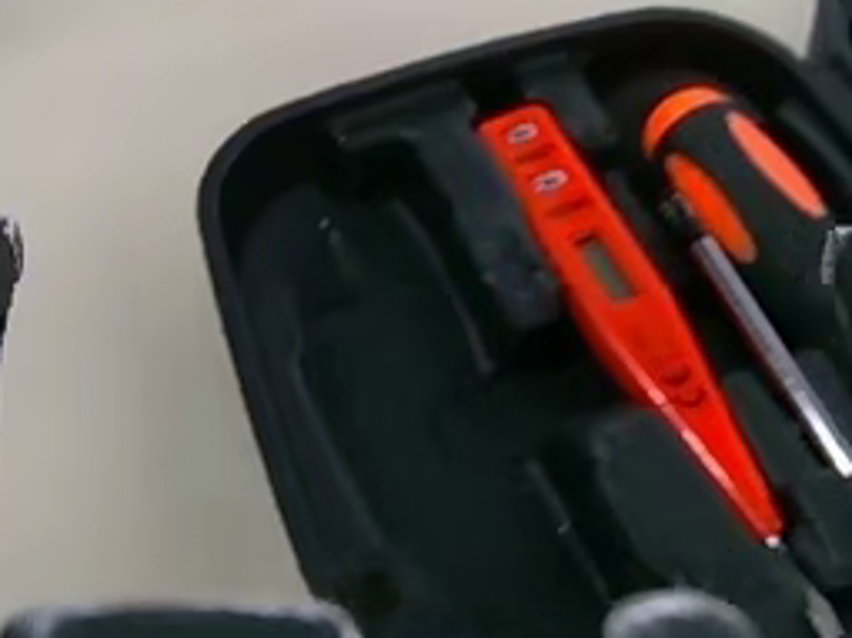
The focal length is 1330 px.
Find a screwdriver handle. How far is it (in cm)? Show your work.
Pixel: (743, 188)
Endpoints: (719, 242), (807, 175)
Size in the image = √((807 − 719)² + (242 − 175)²) = 111 px
Actual size ≈ 2.3 cm
Distance from the camera = focal length × actual size ÷ size in the image = 1330 × 2.3 ÷ 111 = 27.6 cm
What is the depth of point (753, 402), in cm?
24.4
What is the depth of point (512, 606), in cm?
23.0
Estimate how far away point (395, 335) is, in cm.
26.8
